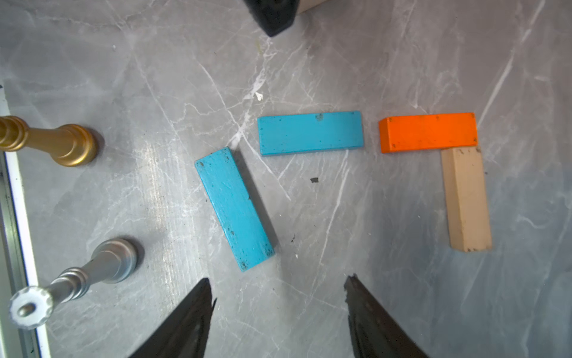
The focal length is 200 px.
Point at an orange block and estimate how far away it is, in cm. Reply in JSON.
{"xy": [428, 132], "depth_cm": 18.0}
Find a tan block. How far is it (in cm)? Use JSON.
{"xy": [466, 198], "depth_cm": 18.1}
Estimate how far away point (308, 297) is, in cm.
17.6
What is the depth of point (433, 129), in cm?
18.1
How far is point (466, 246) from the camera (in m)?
0.179
